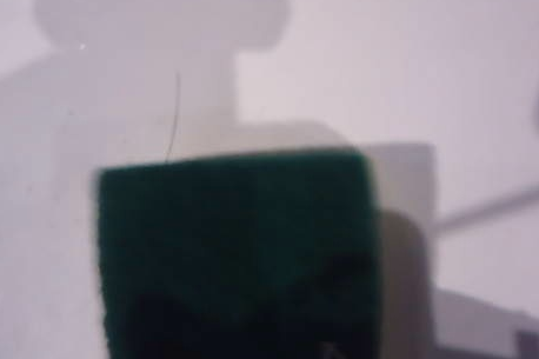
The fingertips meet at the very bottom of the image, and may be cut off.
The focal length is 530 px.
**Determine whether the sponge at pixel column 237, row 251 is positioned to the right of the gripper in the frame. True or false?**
true

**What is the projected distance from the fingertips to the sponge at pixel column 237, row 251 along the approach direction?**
approx. 3.6 cm

